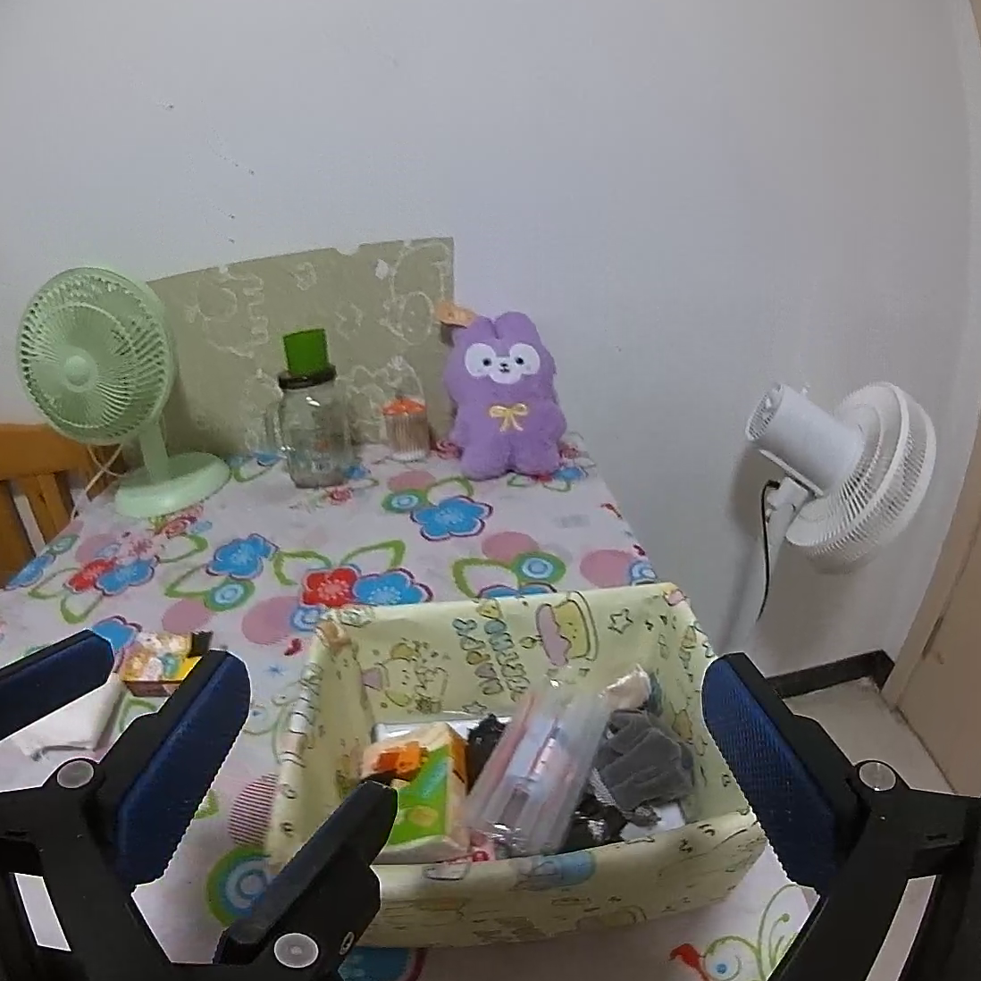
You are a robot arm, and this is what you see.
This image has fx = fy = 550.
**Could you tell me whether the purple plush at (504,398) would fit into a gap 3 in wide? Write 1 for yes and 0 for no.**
0

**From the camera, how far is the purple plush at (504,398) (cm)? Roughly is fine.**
Around 63 cm.

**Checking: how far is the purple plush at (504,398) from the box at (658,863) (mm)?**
Around 539 mm.

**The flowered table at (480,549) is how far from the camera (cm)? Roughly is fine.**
Around 51 cm.

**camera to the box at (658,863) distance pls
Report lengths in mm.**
Around 154 mm.

